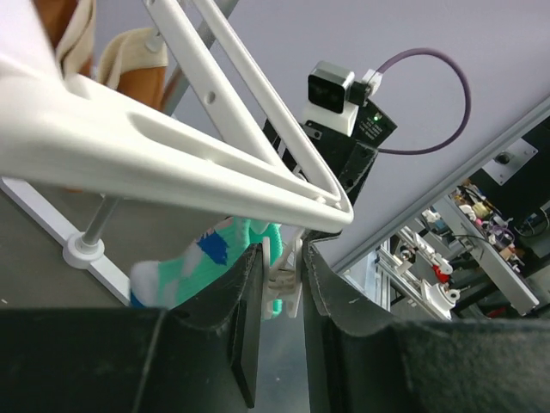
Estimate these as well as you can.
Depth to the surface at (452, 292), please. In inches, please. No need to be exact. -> 50
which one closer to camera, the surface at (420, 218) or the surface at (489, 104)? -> surface at (489, 104)
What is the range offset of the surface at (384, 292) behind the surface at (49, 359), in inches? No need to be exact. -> 46
